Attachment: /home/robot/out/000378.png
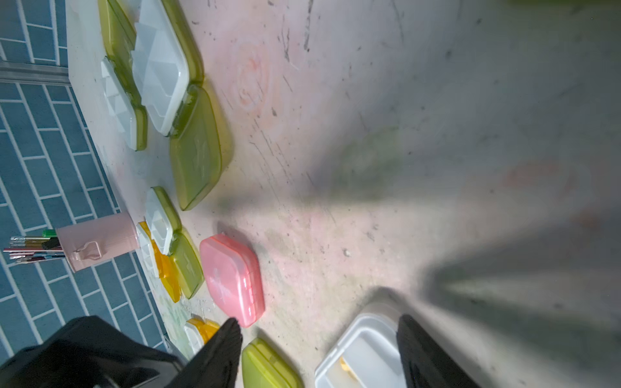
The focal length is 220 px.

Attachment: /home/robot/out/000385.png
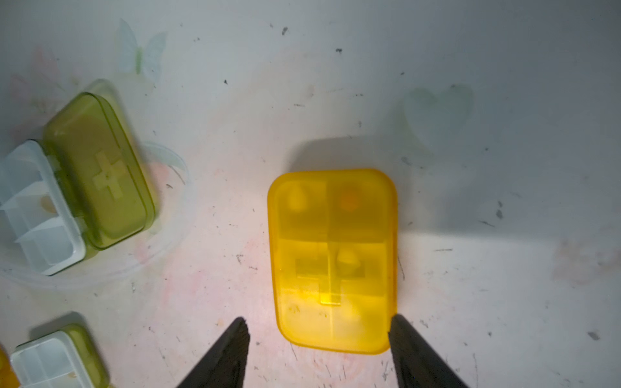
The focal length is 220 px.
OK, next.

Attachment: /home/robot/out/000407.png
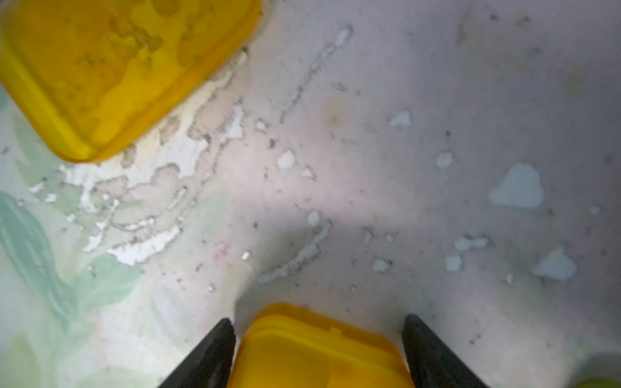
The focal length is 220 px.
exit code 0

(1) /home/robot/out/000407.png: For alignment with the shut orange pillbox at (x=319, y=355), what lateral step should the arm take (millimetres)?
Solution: right by 2
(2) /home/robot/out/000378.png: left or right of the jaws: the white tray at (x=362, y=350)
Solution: right
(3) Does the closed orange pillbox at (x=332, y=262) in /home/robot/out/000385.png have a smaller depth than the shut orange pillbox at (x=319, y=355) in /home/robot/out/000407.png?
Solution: nope
